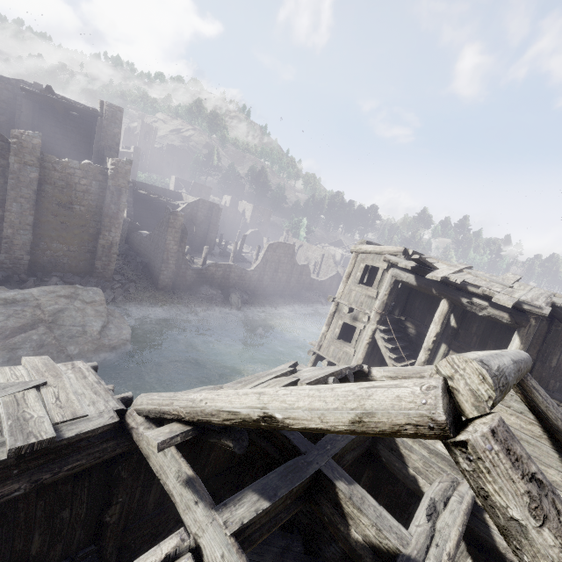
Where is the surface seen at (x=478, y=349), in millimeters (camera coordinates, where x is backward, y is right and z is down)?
(-11039, 7745, 2674)

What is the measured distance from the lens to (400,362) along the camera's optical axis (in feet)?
37.1

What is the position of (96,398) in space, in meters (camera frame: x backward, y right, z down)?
(-5.17, -3.40, 2.16)

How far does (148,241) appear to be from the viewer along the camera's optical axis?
1076 inches

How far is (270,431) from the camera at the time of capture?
571 centimetres

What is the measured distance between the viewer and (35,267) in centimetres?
1917

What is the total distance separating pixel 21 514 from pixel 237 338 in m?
19.4

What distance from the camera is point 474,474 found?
1847 mm

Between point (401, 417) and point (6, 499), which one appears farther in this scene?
point (6, 499)

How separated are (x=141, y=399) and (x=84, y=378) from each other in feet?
6.03

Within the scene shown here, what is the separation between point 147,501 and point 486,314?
10.7 m

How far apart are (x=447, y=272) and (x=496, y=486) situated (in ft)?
30.9

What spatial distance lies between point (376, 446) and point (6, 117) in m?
33.3

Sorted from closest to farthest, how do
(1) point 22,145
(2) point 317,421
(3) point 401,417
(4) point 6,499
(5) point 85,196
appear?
1. (3) point 401,417
2. (2) point 317,421
3. (4) point 6,499
4. (1) point 22,145
5. (5) point 85,196

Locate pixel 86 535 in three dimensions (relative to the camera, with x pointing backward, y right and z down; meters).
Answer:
(-5.17, -3.58, 4.68)

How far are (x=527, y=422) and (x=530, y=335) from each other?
439cm

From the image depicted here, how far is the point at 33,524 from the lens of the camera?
14.4 ft

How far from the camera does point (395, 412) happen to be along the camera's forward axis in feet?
7.04

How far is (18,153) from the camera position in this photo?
54.3 ft

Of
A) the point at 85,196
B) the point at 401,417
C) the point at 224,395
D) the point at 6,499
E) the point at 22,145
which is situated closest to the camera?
the point at 401,417

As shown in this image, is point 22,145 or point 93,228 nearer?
point 22,145

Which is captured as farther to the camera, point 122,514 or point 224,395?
point 122,514

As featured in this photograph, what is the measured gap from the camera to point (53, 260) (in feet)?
64.0
